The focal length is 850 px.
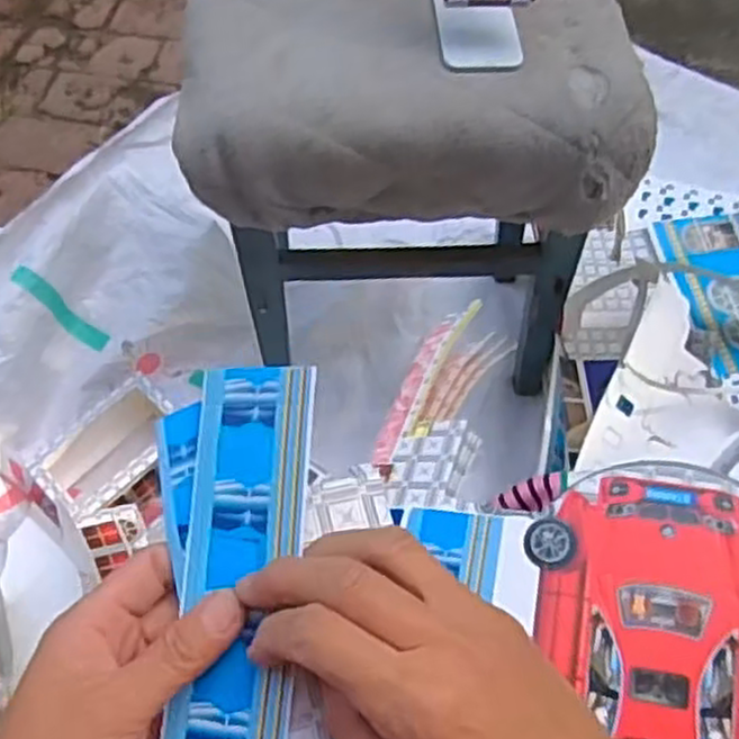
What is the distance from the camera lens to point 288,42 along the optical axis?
67.0cm

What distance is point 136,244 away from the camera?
99.6 cm

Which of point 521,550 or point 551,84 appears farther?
point 551,84

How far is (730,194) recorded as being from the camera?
114.0 cm

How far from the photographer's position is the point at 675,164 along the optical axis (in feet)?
3.84

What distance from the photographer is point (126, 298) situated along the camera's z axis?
3.236ft

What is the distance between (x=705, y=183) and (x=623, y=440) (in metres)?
0.47

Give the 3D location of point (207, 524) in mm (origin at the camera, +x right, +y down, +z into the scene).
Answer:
(-64, 61, 335)

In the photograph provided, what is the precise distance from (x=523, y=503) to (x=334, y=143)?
32.3 centimetres

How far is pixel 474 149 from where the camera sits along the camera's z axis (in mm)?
664

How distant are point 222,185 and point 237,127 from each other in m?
0.06

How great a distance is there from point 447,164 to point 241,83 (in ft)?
0.57

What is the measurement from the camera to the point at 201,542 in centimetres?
33.4

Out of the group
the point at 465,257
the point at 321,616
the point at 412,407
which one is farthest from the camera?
the point at 465,257

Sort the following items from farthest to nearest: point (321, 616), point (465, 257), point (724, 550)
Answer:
point (465, 257), point (724, 550), point (321, 616)

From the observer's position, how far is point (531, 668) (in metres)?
0.28

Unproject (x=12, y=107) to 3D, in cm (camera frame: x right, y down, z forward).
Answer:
(-52.4, -38.5, 123.2)

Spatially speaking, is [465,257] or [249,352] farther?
[249,352]

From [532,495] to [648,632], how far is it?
97mm

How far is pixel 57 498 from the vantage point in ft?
2.87

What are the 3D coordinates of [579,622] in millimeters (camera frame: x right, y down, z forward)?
(103, 123, 419)

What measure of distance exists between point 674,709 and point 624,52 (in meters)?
0.49

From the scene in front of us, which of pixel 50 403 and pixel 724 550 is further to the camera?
pixel 50 403
